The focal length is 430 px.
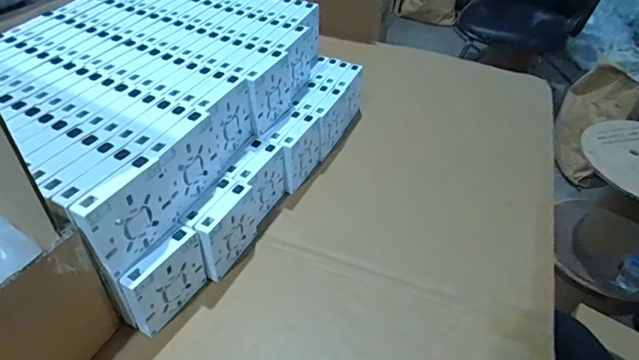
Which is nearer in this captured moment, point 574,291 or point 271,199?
point 271,199

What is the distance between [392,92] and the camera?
110.8 centimetres

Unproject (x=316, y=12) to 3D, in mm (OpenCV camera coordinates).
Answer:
(-4, -273, 700)

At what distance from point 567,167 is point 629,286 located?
0.879 metres

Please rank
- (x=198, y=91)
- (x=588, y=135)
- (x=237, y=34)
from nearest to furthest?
(x=198, y=91)
(x=237, y=34)
(x=588, y=135)

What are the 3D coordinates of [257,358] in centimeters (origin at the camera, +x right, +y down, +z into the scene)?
(-6.3, 18.2, 44.0)

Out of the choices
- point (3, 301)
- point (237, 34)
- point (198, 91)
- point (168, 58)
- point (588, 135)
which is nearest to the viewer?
point (3, 301)

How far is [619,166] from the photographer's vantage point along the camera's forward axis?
0.949 m

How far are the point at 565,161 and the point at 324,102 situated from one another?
1.484 m

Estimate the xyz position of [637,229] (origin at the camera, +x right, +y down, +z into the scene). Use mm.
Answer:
(851, 132, 1153)

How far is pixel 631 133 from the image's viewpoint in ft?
3.430

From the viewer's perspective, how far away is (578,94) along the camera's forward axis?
69.95 inches

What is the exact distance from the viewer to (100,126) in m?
0.435

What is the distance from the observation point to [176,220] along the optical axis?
1.494 ft

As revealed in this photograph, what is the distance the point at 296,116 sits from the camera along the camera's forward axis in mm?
617

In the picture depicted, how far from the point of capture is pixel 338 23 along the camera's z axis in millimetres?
1029

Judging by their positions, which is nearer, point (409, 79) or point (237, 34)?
point (237, 34)

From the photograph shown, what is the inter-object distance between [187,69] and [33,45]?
205mm

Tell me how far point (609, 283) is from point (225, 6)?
3.451 ft

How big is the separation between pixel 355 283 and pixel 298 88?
1.025ft

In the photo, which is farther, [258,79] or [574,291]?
[574,291]

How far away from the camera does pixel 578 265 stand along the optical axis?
1074mm

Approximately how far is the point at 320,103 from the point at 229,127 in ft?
0.568
